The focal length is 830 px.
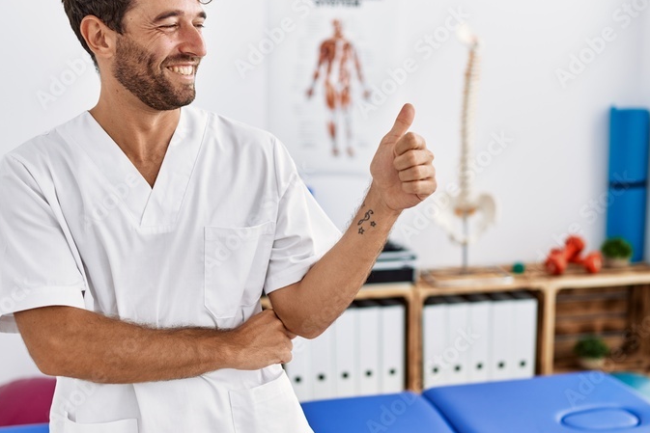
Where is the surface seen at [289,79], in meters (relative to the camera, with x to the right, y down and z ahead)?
(-0.13, -0.51, 3.08)

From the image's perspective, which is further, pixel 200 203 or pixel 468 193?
pixel 468 193

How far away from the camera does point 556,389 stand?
2262 mm

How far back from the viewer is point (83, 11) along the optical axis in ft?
4.76

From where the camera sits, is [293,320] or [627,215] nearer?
[293,320]

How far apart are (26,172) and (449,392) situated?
4.40ft

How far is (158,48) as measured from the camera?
55.0 inches

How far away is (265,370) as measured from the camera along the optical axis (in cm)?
150

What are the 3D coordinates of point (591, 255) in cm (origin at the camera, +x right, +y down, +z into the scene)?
(104, 15, 321)

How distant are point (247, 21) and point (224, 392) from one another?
1.87 m

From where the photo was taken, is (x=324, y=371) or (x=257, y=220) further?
(x=324, y=371)

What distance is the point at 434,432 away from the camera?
79.9 inches

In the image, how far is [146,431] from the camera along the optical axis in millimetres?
1390

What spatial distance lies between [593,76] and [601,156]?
0.33 metres

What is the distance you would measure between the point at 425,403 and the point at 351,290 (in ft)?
2.85

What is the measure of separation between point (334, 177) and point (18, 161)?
187 cm

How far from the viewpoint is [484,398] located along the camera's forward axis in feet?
7.25

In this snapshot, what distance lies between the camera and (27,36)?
9.30 feet

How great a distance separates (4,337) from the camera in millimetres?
2953

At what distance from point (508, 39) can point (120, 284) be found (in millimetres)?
2283

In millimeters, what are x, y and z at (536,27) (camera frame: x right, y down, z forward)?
(836, -748, 3269)
